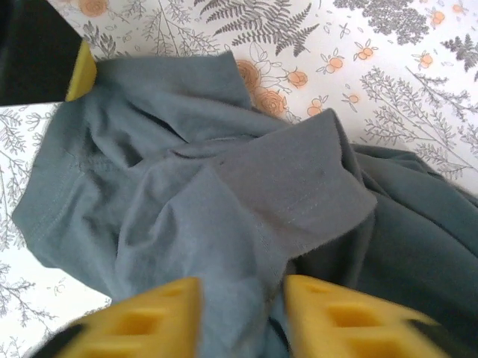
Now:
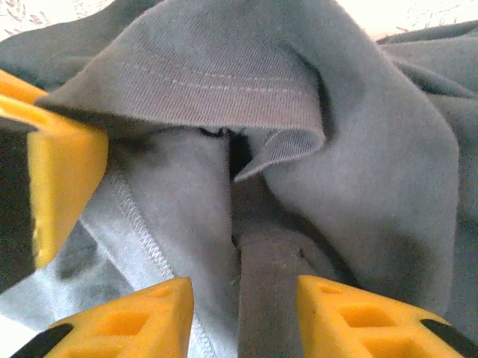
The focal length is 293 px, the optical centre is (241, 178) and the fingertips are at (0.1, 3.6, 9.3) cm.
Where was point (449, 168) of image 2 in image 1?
[367, 228]
